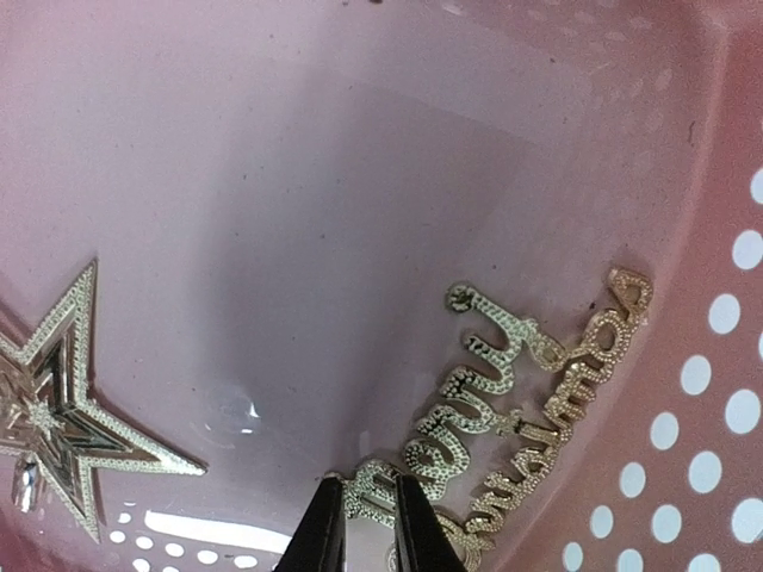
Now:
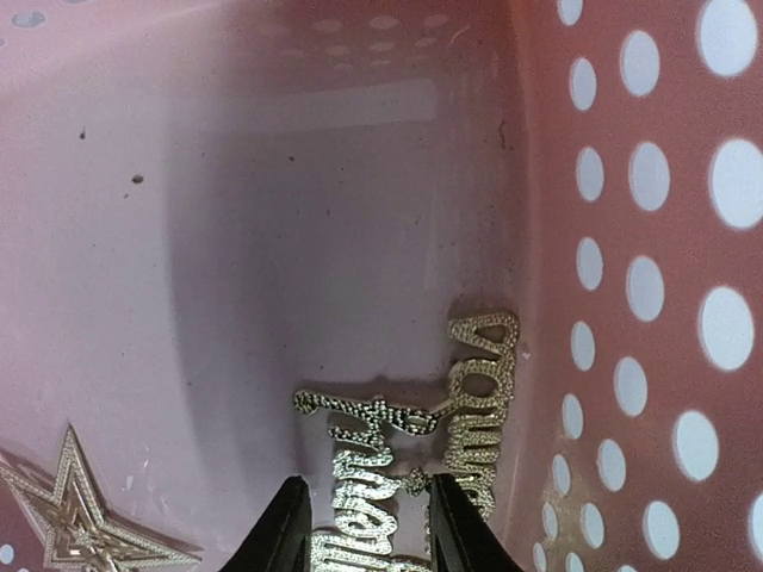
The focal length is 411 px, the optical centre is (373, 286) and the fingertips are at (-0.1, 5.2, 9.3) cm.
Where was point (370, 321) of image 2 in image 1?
[553, 239]
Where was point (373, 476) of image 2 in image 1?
[481, 404]
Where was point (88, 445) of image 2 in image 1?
[112, 291]
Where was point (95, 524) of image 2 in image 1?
[71, 401]
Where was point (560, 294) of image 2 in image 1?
[704, 272]
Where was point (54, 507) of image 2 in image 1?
[16, 366]
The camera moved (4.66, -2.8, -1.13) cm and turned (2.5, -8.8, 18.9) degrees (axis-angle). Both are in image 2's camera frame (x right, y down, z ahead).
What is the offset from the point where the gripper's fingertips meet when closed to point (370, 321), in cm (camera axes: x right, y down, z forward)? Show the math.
Match in image 1: (553, 239)
Lens distortion: small
Without the rotation = (553, 239) rotated by (-2.5, 8.8, -18.9) degrees = (607, 183)
Disparity in x = 607 - 370 = 237 px
Pixels from centre = 607 - 373 = 234 px
Depth = (focal length · move right - pixels from centre · move ahead) / disparity = (411 · 4.66 - 234 · (-1.13)) / 237 = (1915.26 - (-264.42)) / 237 = 2179.68 / 237 = 9.2 cm
Right of the camera = (x - centre x) · depth / focal length = (370 - 373) · 9.2 / 411 = -0.1 cm
Down from the camera = (y - centre y) · depth / focal length = (321 - 286) · 9.2 / 411 = 0.8 cm
From the fingertips = (right, down, depth) - fingertips = (-0.1, 0.8, 9.2) - (-0.1, 5.2, 9.3) = (0.0, -4.4, -0.1) cm
Would closing now pinch that exact spot? no
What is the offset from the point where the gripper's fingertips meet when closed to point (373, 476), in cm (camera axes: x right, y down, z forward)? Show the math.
Match in image 1: (481, 404)
Lens distortion: small
Without the rotation = (481, 404) rotated by (-2.5, 8.8, -18.9) degrees = (591, 376)
Disparity in x = 591 - 373 = 218 px
Pixels from centre = 591 - 373 = 218 px
Depth = (focal length · move right - pixels from centre · move ahead) / disparity = (411 · 4.66 - 218 · (-1.13)) / 218 = (1915.26 - (-246.34)) / 218 = 2161.6 / 218 = 9.9 cm
Right of the camera ≈ 0.0 cm
Down from the camera ≈ 4.9 cm
From the fingertips = (right, down, depth) - fingertips = (0.0, 4.9, 9.9) - (-0.1, 5.2, 9.3) = (0.1, -0.3, 0.6) cm
Would closing now pinch that exact spot? maybe
